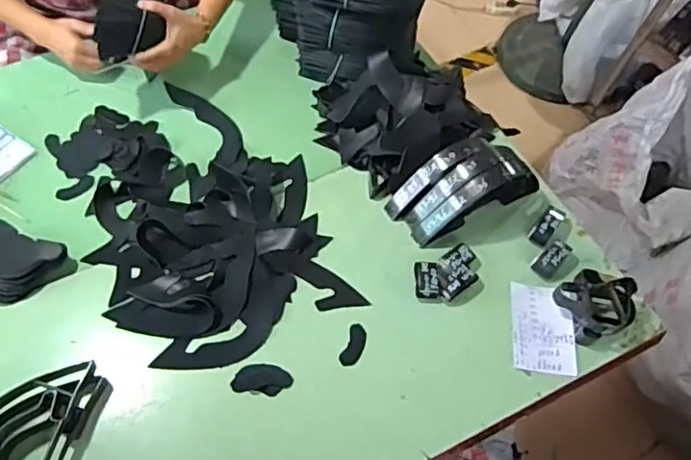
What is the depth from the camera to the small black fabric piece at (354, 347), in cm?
92.4
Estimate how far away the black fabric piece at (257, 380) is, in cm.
89.2
